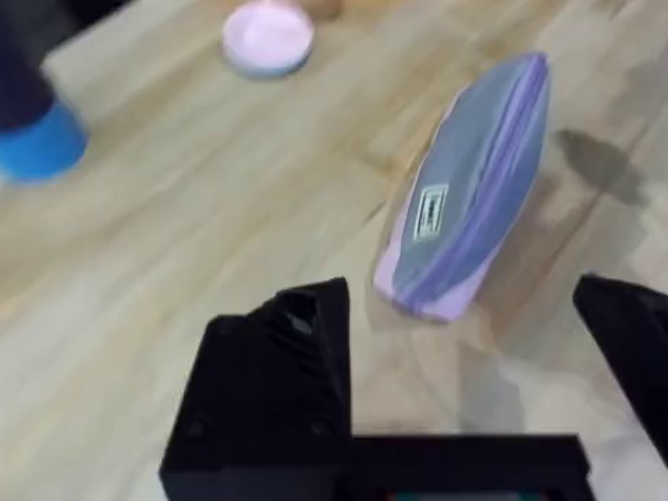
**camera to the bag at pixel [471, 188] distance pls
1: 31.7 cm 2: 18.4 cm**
1: 31.7 cm

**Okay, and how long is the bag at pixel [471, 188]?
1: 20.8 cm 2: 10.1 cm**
1: 20.8 cm

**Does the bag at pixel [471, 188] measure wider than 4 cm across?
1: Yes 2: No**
1: Yes

